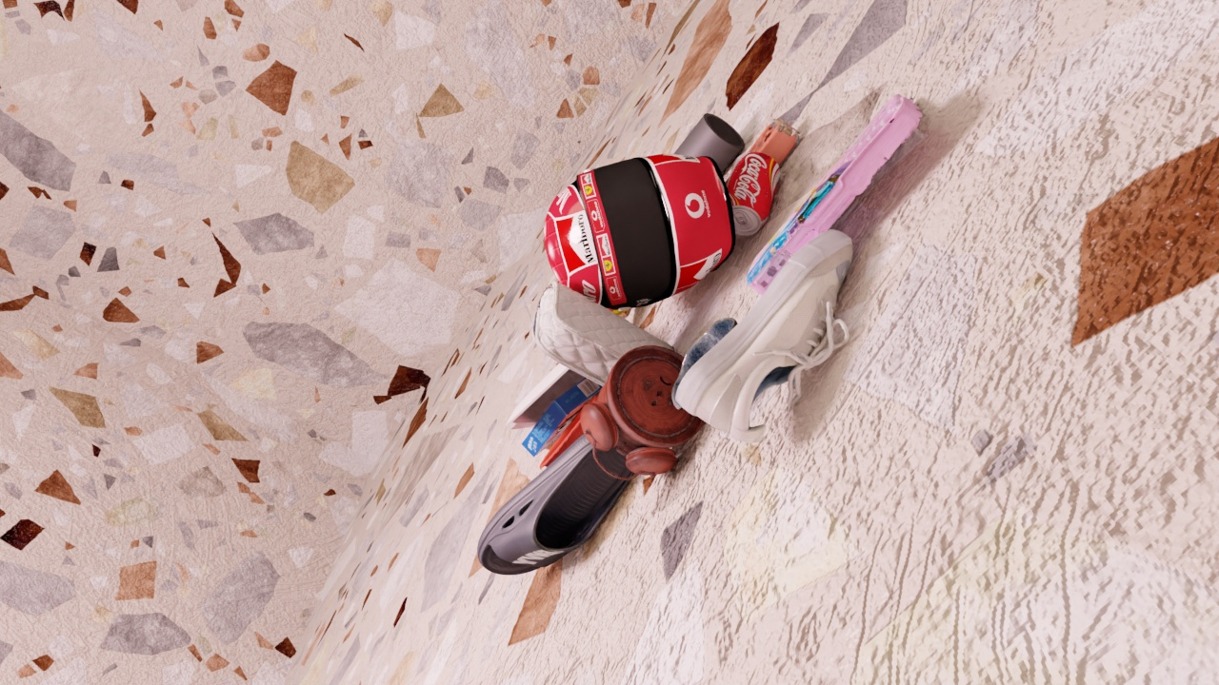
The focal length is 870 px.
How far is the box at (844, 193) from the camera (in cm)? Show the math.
Edges: (913, 101), (754, 289)
Actual span across the view ≈ 25.6 cm
Span in the image = √((913 − 754)² + (289 − 101)²) = 246 px
Depth = focal length × actual span / span in the image = 870 × 25.6 / 246 = 90.5 cm
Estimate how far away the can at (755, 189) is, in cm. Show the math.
Edges: (755, 152), (741, 236)
Actual span across the view ≈ 11.2 cm
Span in the image = √((755 − 741)² + (236 − 152)²) = 85 px
Depth = focal length × actual span / span in the image = 870 × 11.2 / 85 = 114.6 cm
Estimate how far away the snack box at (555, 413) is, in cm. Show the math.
Edges: (590, 381), (526, 450)
Actual span across the view ≈ 14.3 cm
Span in the image = √((590 − 526)² + (450 − 381)²) = 94 px
Depth = focal length × actual span / span in the image = 870 × 14.3 / 94 = 132.4 cm
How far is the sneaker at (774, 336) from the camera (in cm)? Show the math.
Edges: (852, 239), (687, 412)
Actual span across the view ≈ 22.3 cm
Span in the image = √((852 − 687)² + (412 − 239)²) = 239 px
Depth = focal length × actual span / span in the image = 870 × 22.3 / 239 = 81.2 cm
